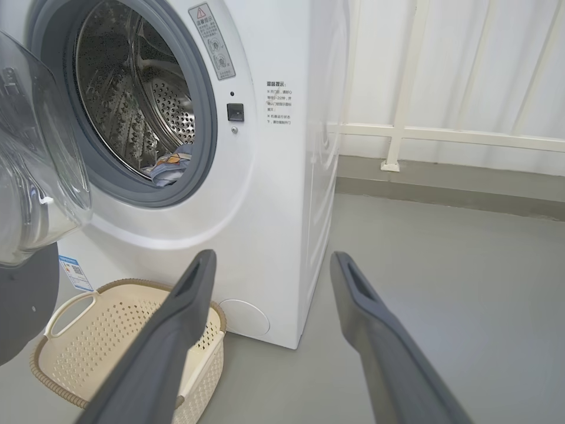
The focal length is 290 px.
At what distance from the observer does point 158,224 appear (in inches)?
19.86

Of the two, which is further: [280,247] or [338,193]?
[338,193]

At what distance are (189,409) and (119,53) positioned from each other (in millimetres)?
705

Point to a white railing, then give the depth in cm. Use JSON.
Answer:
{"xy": [476, 135], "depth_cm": 102.7}

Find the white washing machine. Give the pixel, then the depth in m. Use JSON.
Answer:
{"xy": [276, 195], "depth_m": 0.388}

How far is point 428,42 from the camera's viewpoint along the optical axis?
97.4cm

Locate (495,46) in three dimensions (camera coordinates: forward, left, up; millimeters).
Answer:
(932, -680, 530)

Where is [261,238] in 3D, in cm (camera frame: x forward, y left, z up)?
(43.2, 3.3, -4.0)

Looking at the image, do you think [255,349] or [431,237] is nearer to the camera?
[255,349]

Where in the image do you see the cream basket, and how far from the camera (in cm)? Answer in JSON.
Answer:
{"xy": [122, 330], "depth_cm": 57.3}

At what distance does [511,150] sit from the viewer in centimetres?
112.2

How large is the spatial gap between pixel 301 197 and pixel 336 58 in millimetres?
239

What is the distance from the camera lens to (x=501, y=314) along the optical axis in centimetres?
65.7

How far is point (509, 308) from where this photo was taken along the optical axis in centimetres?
67.3

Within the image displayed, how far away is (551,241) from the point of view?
0.90m

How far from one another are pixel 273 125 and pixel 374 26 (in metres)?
0.87

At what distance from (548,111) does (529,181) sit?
249mm

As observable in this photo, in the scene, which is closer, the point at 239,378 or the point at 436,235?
the point at 239,378

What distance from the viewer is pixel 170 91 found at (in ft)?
2.31

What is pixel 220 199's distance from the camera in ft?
1.44
